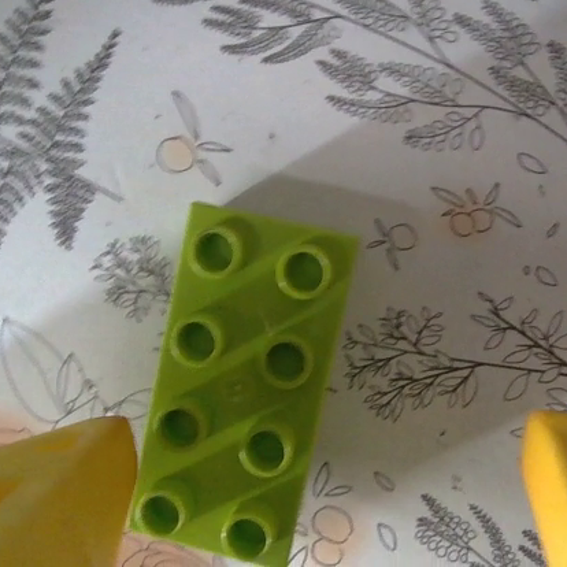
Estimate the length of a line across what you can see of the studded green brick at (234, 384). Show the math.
Actual size ≈ 3.0 cm
Opposite edges: (159, 368), (322, 404)
Apparent size = sqrt((322 - 159)^2 + (404 - 368)^2) = 167 px
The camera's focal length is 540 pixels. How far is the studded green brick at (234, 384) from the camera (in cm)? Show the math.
Depth = focal length * actual size / apparent size = 540 * 3.0 / 167 = 9.7 cm
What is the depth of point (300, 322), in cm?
9.5
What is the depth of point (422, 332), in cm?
11.3
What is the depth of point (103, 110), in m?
0.12
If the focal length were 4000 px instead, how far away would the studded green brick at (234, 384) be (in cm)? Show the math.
Depth = focal length * actual size / apparent size = 4000 * 3.0 / 167 = 71.9 cm
